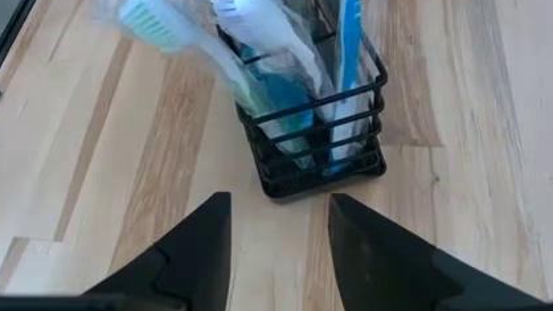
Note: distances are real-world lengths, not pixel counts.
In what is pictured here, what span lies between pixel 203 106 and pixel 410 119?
157 mm

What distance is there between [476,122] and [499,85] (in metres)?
0.036

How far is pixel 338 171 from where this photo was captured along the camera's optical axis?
0.915 feet

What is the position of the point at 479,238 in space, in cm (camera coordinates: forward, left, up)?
(26.6, -11.9, -4.9)

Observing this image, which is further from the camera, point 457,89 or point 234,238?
point 457,89

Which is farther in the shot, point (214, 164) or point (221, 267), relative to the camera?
point (214, 164)

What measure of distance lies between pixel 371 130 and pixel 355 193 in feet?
0.203

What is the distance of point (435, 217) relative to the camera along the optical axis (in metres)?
0.275

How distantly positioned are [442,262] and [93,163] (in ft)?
1.026

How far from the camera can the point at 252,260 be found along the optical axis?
279 millimetres

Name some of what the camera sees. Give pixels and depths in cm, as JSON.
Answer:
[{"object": "holder", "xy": [319, 123], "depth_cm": 22.7}]

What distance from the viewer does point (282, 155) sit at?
0.808 ft

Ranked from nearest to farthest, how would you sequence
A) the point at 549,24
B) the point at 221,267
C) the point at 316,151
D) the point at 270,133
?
the point at 221,267 → the point at 270,133 → the point at 316,151 → the point at 549,24

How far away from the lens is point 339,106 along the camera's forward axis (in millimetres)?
216

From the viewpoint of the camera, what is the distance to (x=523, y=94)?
30.6 centimetres

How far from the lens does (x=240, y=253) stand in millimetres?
282

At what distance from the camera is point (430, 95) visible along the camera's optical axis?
1.037ft

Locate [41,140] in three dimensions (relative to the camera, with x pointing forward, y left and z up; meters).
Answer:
(0.350, 0.201, 0.012)
